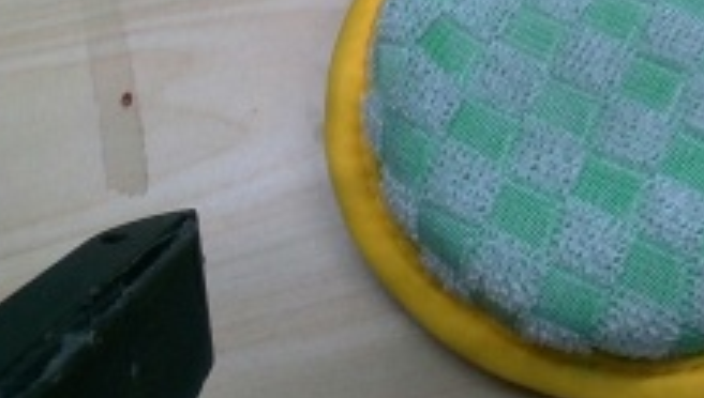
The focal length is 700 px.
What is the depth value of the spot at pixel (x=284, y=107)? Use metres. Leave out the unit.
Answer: 0.166
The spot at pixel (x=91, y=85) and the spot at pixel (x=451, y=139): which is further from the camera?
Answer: spot at pixel (x=91, y=85)
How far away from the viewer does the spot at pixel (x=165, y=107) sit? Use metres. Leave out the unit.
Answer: 0.172
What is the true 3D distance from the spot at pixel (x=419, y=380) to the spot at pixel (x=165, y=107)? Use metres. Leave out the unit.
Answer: 0.086
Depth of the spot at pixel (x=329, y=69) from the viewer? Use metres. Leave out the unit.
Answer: 0.150
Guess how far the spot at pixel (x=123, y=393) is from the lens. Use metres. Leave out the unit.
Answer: 0.076
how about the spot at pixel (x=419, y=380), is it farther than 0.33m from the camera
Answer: no
